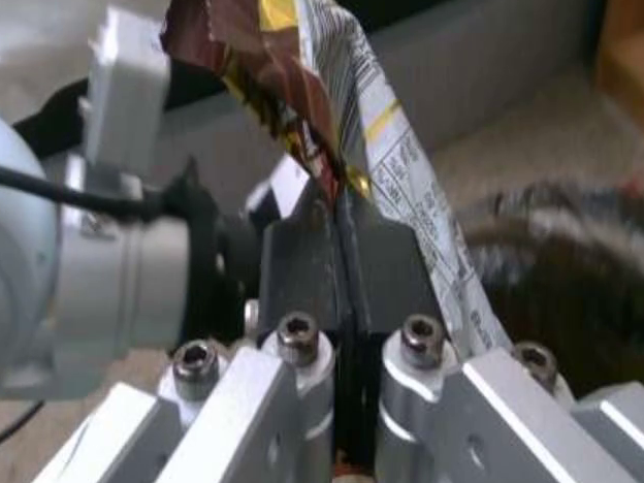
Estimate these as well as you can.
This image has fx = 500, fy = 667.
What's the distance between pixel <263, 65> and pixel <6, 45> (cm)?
53.8 cm
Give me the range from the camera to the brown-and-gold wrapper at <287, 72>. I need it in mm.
142 mm
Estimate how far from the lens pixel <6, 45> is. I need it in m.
0.532 m
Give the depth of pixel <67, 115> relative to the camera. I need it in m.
0.623 m
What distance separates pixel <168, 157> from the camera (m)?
0.690 m
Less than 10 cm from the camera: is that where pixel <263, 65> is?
no
